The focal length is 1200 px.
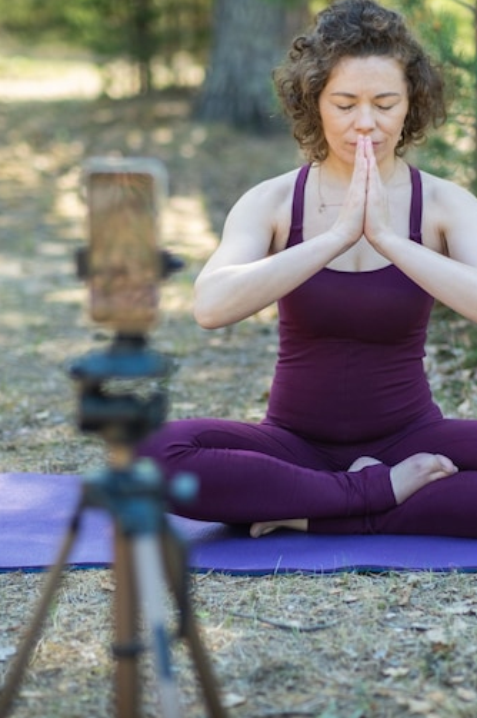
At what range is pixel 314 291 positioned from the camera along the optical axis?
3381 mm

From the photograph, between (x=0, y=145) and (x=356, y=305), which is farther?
(x=0, y=145)

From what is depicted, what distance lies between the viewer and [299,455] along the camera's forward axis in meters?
3.54

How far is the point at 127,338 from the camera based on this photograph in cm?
185

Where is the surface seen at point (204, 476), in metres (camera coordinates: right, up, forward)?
(-0.09, -0.33, 3.35)

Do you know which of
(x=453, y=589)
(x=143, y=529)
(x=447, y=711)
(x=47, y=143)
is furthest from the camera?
(x=47, y=143)

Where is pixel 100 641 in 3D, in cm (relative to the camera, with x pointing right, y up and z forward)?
(-33, -68, 289)

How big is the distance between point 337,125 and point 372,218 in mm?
369

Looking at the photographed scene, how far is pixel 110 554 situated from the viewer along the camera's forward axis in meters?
3.40

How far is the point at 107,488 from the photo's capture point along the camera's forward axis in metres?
1.79

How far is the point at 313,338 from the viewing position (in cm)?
348

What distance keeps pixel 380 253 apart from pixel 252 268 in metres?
0.34

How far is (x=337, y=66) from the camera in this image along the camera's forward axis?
3293mm

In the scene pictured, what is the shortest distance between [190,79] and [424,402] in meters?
10.6

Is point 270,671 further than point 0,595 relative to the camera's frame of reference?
No

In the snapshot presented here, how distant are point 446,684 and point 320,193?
1.51 metres

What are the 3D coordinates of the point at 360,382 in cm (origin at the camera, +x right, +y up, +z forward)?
(36, -7, 348)

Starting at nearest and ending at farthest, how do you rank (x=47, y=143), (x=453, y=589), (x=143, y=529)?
(x=143, y=529), (x=453, y=589), (x=47, y=143)

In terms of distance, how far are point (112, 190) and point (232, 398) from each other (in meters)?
3.41

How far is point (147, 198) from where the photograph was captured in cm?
181

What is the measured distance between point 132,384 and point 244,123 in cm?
777

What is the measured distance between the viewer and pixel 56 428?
191 inches

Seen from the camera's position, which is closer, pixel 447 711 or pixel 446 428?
pixel 447 711
